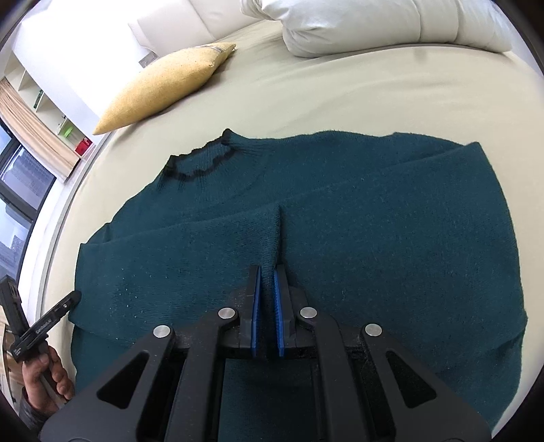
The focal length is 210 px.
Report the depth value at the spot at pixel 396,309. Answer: around 93 millimeters
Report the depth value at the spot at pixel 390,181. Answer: around 129 millimeters
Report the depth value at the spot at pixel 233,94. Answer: around 337 millimeters
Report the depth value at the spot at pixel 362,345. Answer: around 62 millimeters
